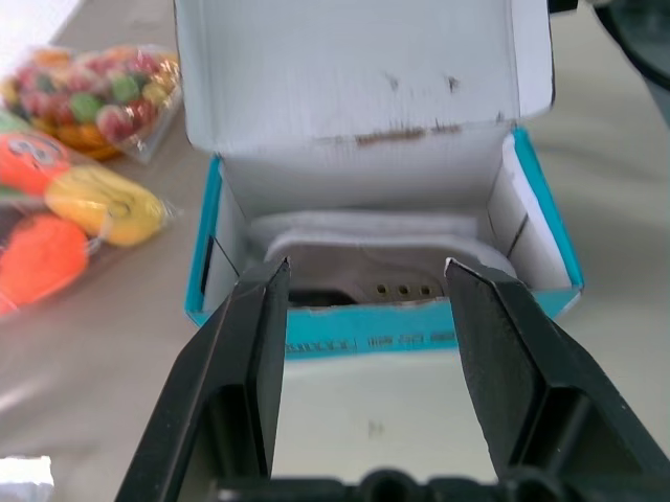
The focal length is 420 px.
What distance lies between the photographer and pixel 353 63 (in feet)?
0.84

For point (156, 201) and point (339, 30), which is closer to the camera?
point (339, 30)

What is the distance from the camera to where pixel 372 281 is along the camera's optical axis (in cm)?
26.4

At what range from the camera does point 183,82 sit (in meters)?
0.25

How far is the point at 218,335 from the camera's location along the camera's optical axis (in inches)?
2.65

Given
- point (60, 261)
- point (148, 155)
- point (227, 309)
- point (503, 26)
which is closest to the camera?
point (227, 309)

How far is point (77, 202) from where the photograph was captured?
309 mm

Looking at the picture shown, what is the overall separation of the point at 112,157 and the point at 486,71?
0.35 metres

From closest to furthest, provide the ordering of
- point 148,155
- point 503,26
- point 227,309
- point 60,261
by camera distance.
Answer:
1. point 227,309
2. point 503,26
3. point 60,261
4. point 148,155

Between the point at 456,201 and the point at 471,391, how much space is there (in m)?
0.23

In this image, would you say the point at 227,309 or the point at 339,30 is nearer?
the point at 227,309

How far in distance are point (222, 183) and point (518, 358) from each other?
0.788 feet

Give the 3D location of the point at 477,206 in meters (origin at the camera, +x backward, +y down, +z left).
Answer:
(-0.307, -0.034, -0.107)

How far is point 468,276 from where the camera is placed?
0.09 meters

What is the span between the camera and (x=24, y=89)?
417 mm

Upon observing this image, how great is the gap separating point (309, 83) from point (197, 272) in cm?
13.6

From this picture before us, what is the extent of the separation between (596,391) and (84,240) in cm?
34.6

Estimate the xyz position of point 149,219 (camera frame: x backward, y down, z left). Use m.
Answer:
(-0.334, -0.027, 0.151)

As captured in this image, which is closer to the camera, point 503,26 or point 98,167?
point 503,26

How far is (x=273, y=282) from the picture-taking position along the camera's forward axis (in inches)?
3.17

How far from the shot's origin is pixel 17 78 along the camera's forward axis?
1.401ft

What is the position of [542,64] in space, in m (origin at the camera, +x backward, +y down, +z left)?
(-0.242, -0.112, -0.124)
